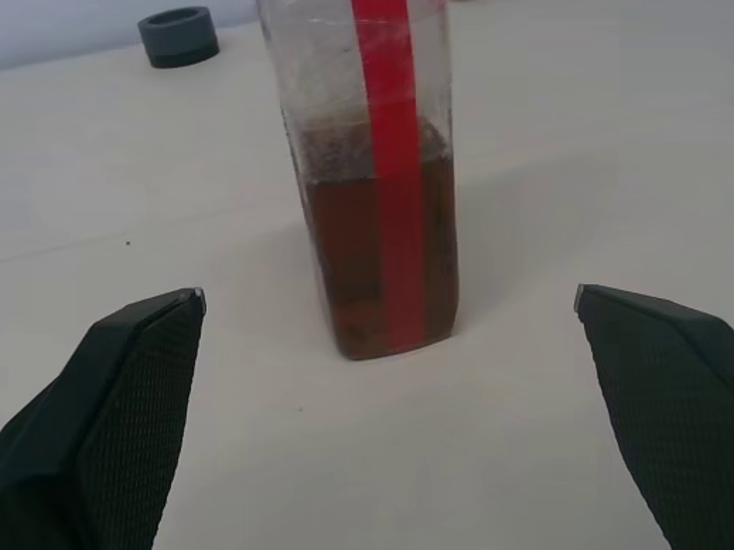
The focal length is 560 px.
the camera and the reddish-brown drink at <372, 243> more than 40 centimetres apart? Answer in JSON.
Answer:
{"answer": false}
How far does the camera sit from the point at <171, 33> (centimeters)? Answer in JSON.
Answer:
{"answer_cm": 47.4}
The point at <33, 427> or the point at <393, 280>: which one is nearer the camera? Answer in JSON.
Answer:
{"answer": "point at <33, 427>"}
